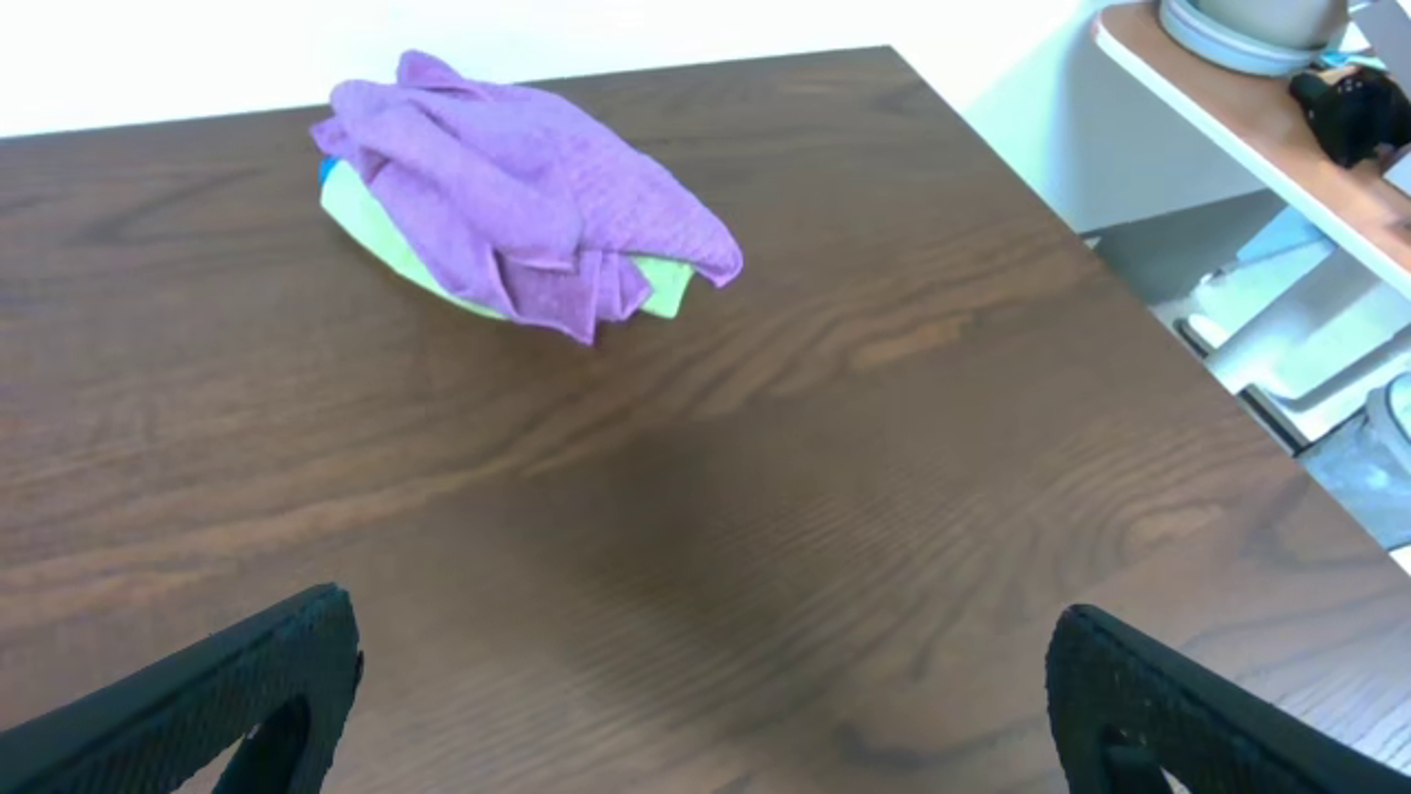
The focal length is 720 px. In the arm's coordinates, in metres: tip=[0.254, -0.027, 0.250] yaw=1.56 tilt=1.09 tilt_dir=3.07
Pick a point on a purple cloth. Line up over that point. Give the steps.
Purple cloth: at (528, 188)
Going straight down, the gripper lands: below the picture
Gap right in the picture ≈ -0.079 m
Gap up in the picture ≈ 0.298 m
Picture right, in the arm's axes = (cos(yaw), sin(yaw)) = (cos(1.56), sin(1.56)) = (0.011, 1.000)
Picture up, in the arm's axes = (-sin(yaw), cos(yaw)) = (-1.000, 0.011)
Move = gap right × picture right + gap up × picture up = -0.079 × (0.011, 1.000) + 0.298 × (-1.000, 0.011) = (-0.299, -0.076) m
Goal = tip + move = (0.254, -0.027) + (-0.299, -0.076) = (-0.045, -0.103) m
Distance to move = √((-0.299)² + (-0.076)²) = 0.309 m
Lined up to begin with (within 0.02 m)? 0.309 ≥ 0.02, so no
